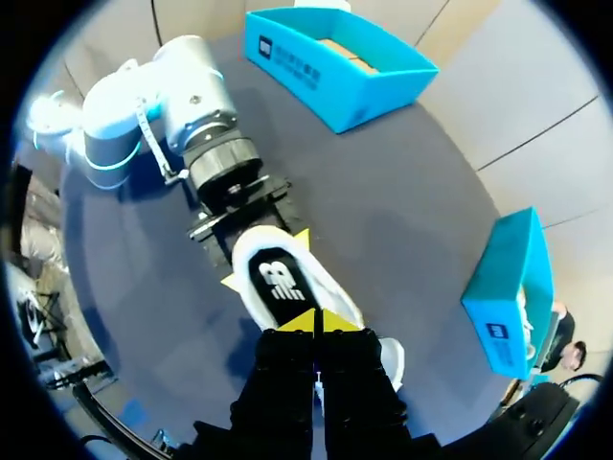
> Which of these is closer to the viewer: the point at column 417, row 361 or the black insole at column 276, row 276?
the black insole at column 276, row 276
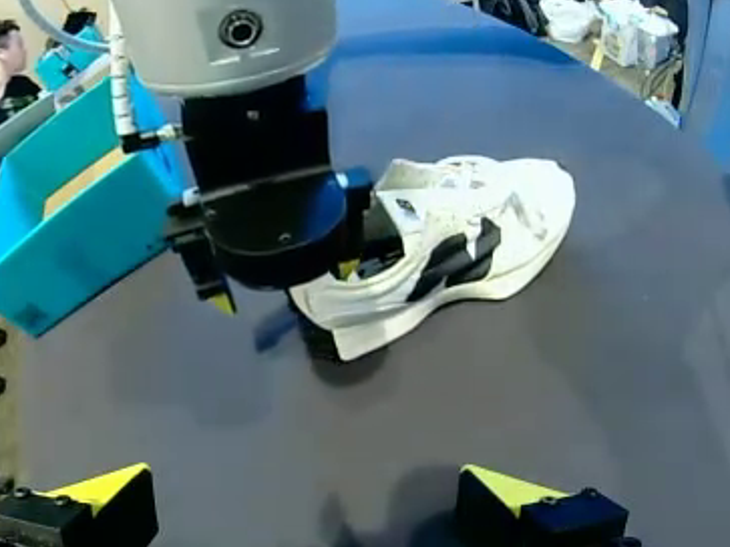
> Which of these is closer to the viewer: the point at column 558, row 1 or the point at column 558, row 103?
the point at column 558, row 103
